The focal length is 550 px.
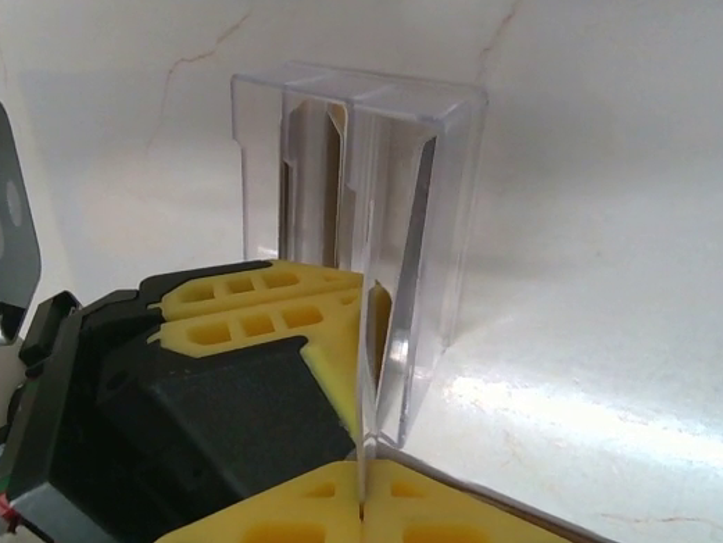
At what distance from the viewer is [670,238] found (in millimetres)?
163

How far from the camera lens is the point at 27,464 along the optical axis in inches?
3.92

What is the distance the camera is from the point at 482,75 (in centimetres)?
18.5

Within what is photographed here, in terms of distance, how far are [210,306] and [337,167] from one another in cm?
9.3

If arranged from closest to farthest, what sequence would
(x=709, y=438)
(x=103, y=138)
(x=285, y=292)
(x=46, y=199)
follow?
(x=285, y=292) → (x=709, y=438) → (x=103, y=138) → (x=46, y=199)

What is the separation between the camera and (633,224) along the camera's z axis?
0.553 ft

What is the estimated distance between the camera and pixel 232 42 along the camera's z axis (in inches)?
9.99

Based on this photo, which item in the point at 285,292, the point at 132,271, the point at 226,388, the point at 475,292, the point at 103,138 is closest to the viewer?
the point at 226,388

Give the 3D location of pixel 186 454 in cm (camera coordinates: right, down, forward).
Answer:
(-4.1, 4.3, 12.6)

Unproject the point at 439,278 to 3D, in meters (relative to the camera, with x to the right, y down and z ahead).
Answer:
(0.030, 0.003, 0.213)

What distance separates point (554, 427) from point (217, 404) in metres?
0.139

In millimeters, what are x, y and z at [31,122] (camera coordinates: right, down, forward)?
(-251, -113, 414)

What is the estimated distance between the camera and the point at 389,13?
0.200 metres

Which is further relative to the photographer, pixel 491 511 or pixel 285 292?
pixel 285 292

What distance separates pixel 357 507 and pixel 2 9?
459mm

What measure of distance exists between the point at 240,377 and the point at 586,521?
0.163m

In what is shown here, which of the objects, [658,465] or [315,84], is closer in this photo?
[658,465]

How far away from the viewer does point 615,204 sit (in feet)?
0.559

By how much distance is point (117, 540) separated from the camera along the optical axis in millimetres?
104

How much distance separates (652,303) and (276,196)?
0.555ft

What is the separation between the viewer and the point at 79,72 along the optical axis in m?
0.346

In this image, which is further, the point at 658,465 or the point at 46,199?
the point at 46,199
